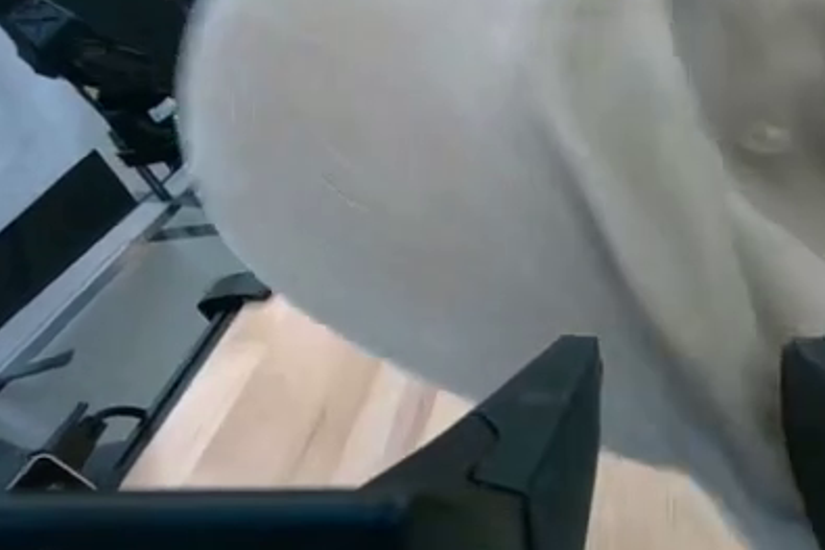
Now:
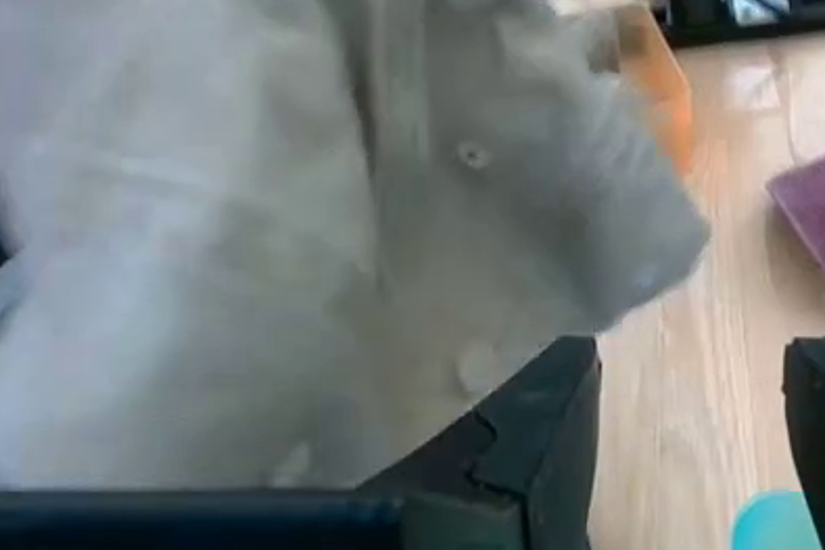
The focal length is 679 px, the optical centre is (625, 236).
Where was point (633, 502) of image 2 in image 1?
out of view
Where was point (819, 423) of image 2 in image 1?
on the gripper
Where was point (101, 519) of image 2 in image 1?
on the gripper
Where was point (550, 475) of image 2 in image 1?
on the gripper
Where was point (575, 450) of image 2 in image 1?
on the gripper
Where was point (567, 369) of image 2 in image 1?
on the gripper
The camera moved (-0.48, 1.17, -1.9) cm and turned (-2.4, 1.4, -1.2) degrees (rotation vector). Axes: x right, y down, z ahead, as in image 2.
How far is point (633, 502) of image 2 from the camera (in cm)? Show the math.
Match in image 1: out of view, so can't triangulate
Depth ~ 31.6 cm
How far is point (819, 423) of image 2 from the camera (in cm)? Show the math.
Match in image 1: it moves with the camera, so can't triangulate
Depth ~ 9.0 cm
